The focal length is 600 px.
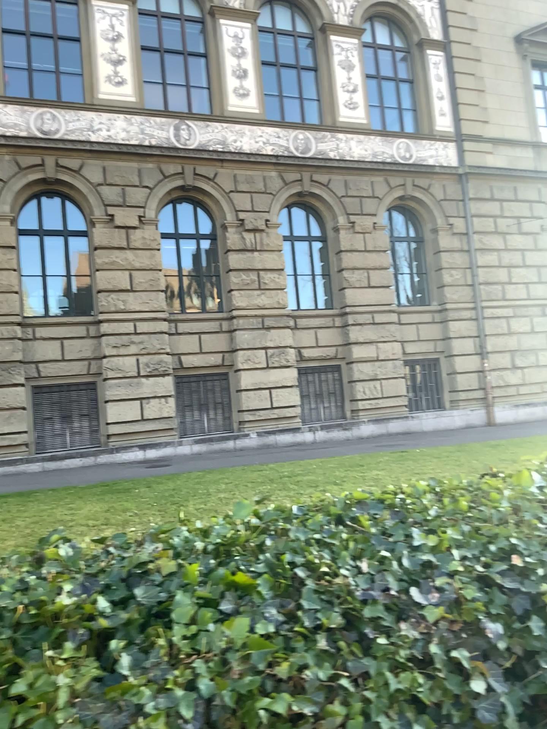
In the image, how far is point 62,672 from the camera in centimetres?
112

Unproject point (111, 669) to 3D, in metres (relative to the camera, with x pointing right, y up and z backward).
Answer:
(-0.31, -0.60, -1.15)

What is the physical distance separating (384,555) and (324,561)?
0.52 ft

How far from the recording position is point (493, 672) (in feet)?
4.14

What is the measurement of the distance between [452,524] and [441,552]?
175 mm

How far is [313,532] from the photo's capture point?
1591 mm

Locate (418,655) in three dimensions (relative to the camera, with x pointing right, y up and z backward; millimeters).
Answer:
(302, -616, -1245)

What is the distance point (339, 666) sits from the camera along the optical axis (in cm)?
119

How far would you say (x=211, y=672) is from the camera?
1.14 metres

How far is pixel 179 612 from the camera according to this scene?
1.28 meters

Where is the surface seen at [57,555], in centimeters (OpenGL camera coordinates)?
(-54, -50, -151)

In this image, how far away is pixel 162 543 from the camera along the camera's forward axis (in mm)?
1645

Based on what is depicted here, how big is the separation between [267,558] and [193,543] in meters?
0.23

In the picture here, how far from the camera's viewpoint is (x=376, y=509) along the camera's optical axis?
1765 mm

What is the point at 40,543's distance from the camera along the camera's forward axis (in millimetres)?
1622
